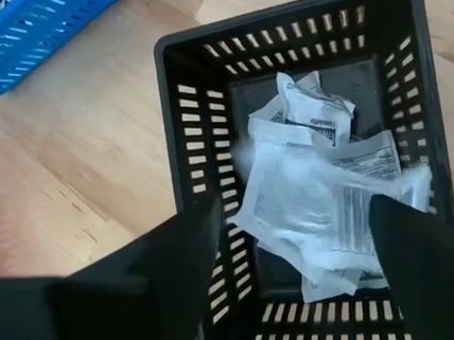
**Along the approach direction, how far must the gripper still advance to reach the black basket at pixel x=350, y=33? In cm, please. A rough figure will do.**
7 centimetres

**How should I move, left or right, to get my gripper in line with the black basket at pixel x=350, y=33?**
Right

